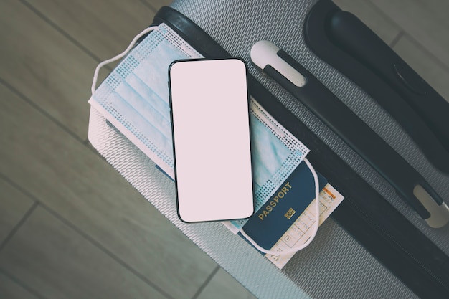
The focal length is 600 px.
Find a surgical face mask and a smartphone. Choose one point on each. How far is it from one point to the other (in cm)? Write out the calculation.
Surgical face mask: pixel (151, 112), depth ≈ 53.1 cm
Smartphone: pixel (211, 140), depth ≈ 53.5 cm
Difference in the image plane ≈ 5.8 cm
Depth difference = 53.5 − 53.1 = 0.4 cm
Straight-line distance = √(difference in the image plane² + depth difference²) = √(5.8² + 0.4²) = 5.8 cm
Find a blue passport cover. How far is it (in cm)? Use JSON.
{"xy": [283, 207], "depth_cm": 54.1}
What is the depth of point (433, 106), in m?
0.565
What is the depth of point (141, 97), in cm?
52.9
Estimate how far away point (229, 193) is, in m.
0.536
